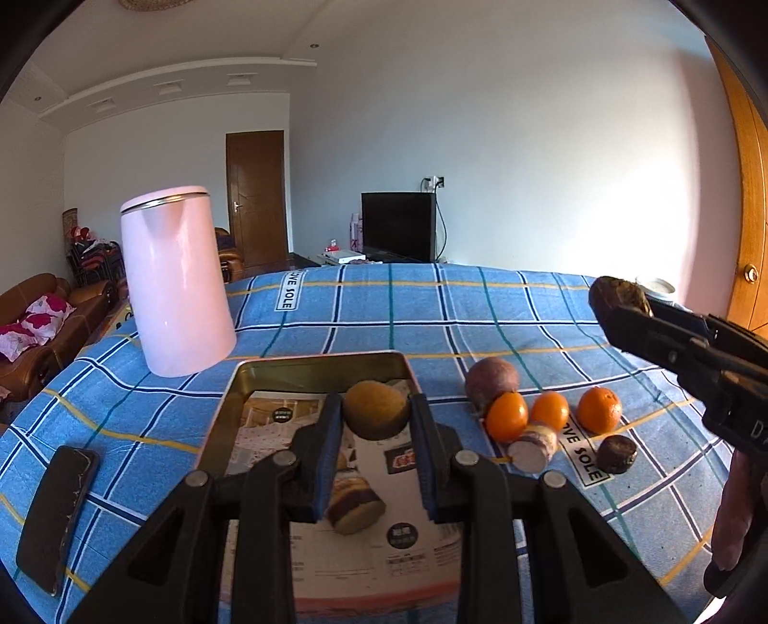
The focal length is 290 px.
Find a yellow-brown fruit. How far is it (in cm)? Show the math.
Pixel: (377, 415)
Endpoints: (366, 440), (384, 383)
Apparent span = √((384 - 366)² + (440 - 383)²) = 60 px
Actual span ≈ 2.4 cm
Depth = focal length · actual span / apparent span = 290 · 2.4 / 60 = 11.6 cm
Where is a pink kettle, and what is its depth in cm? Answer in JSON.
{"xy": [175, 284], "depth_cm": 26.4}
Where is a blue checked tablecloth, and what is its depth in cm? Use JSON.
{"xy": [432, 307], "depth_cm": 42.2}
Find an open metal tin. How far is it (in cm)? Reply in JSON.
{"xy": [248, 379], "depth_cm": 25.1}
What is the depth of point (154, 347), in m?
0.28
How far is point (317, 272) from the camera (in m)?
0.46
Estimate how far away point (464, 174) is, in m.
1.47
